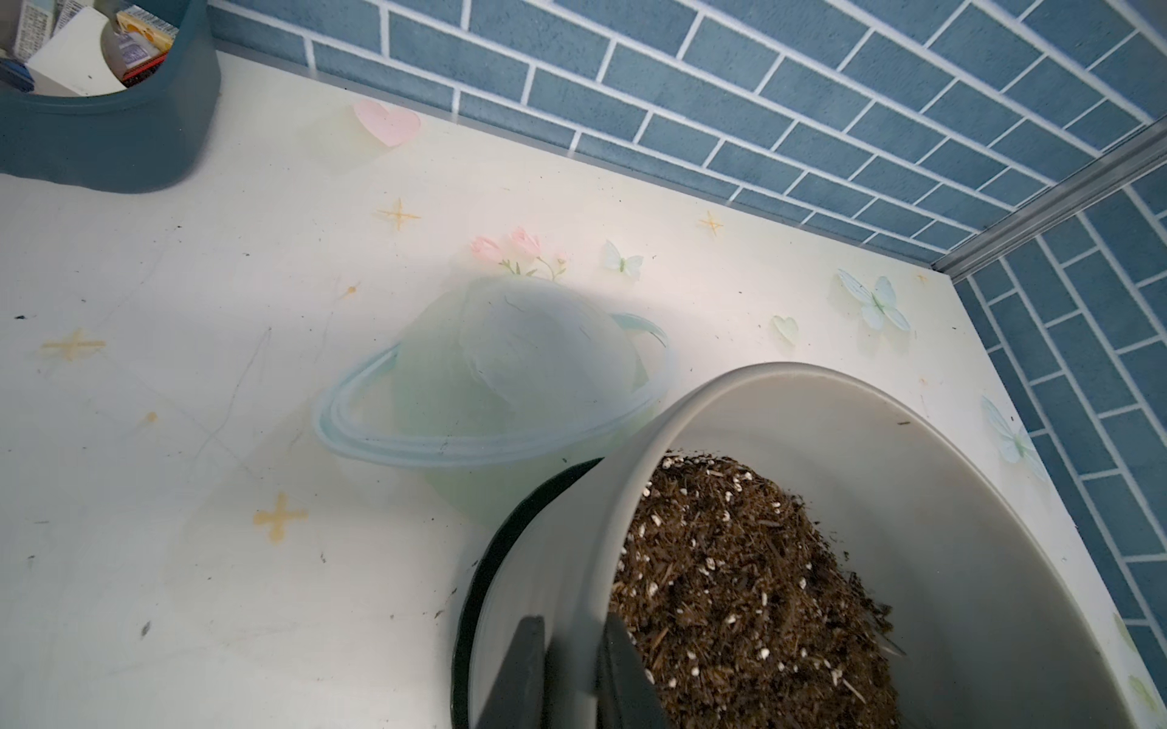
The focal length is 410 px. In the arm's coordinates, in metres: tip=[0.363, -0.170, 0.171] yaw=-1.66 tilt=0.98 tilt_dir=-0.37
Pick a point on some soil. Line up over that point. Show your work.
Soil: pixel (755, 629)
Spot straight below the gripper: (462, 612)
Error right in the image ~ 0.104 m
Error up in the image ~ -0.006 m
Image right, in the arm's axes = (cos(yaw), sin(yaw)) = (cos(-1.66), sin(-1.66)) = (-0.089, -0.996)
Image up, in the arm's axes = (-sin(yaw), cos(yaw)) = (0.996, -0.089)
Move = error right * image right + error up * image up = 0.104 * (-0.089, -0.996) + (-0.006) * (0.996, -0.089) = (-0.015, -0.103) m
Target = tip + move = (0.363, -0.170) + (-0.015, -0.103) = (0.348, -0.273) m
Length of the move = sqrt((-0.015)**2 + (-0.103)**2) = 0.104 m
Lined up already (within 0.02 m)? 0.104 >= 0.02, so no
